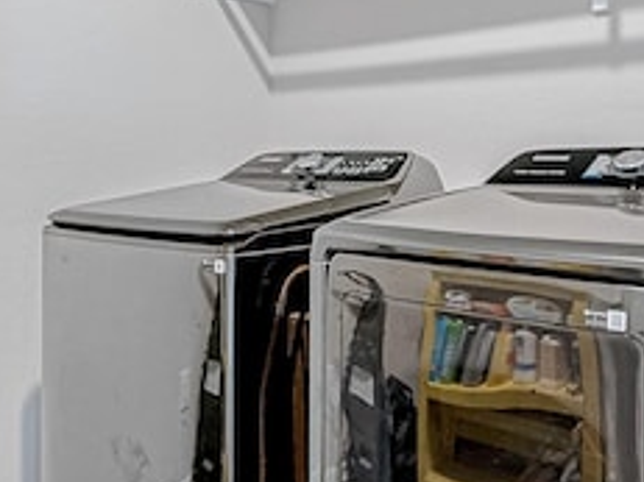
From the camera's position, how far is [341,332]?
4.28 feet

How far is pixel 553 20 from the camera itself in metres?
1.86

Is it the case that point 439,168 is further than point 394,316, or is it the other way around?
point 439,168

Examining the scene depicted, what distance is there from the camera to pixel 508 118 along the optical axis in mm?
1959

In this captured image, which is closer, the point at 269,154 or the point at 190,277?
the point at 190,277

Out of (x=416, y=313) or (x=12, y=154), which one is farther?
(x=12, y=154)

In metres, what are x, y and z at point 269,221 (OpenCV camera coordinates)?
(-0.09, -0.04, 1.56)

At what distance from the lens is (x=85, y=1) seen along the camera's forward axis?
2114 millimetres

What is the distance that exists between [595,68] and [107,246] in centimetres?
116

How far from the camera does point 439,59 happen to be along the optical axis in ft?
6.89

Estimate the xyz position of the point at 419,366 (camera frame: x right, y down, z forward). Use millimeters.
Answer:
(150, 181, 1198)

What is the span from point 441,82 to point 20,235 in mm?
1136

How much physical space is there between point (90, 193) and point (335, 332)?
3.61 feet

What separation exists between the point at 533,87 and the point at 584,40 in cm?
17

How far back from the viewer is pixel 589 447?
3.36ft

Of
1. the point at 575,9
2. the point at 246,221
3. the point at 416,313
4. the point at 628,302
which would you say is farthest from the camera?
the point at 575,9

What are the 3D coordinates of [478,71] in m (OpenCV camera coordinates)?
(0.41, -0.45, 2.01)

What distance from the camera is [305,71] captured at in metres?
2.47

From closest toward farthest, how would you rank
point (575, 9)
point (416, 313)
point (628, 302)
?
point (628, 302) → point (416, 313) → point (575, 9)

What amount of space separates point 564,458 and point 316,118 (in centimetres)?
158

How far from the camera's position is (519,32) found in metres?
1.92

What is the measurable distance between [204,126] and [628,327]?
167cm

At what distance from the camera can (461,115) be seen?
81.0 inches
